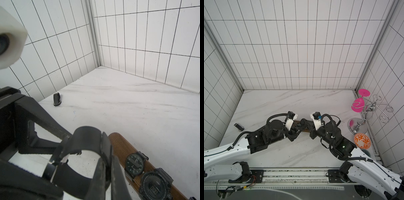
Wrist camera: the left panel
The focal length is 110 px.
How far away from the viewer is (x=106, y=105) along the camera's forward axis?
0.542 meters

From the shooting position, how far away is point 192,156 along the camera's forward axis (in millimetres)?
305

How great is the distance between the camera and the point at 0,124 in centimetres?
11.2

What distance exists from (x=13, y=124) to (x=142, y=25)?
62.3cm

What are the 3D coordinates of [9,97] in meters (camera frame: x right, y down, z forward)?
(-0.098, -0.002, 0.128)

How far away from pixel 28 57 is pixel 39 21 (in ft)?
0.584

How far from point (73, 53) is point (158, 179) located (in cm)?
76.5

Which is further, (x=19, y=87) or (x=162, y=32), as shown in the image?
(x=19, y=87)

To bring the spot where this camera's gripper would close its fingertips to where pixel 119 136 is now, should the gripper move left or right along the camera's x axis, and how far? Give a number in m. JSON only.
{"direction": "right", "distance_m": 0.046}

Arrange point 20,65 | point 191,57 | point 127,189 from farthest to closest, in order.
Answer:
1. point 20,65
2. point 191,57
3. point 127,189

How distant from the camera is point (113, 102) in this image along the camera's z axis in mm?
546

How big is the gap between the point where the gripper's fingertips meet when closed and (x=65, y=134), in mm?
60

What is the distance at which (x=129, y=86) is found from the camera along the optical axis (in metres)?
0.622

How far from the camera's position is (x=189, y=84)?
494 mm

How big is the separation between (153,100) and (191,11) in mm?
337

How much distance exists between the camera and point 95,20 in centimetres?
75.2

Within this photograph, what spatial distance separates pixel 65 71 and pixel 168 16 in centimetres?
62.5

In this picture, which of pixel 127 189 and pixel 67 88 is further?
pixel 67 88

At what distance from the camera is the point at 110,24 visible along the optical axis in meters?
0.671

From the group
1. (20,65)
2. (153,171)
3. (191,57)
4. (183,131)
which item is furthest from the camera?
(20,65)

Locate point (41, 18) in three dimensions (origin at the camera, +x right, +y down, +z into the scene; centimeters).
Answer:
(-30.0, -39.6, 60.4)

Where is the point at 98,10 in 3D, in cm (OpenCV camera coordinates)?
(-0.8, -51.7, 69.6)

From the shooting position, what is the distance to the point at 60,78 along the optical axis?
77.4 centimetres

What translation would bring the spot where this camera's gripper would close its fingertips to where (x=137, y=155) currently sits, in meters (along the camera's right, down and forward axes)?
(0.079, 0.069, 0.156)

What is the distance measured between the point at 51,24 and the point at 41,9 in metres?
0.067

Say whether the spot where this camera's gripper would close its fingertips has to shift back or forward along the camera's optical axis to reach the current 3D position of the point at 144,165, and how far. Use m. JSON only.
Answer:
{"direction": "forward", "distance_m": 0.140}

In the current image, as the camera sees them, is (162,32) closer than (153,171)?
No
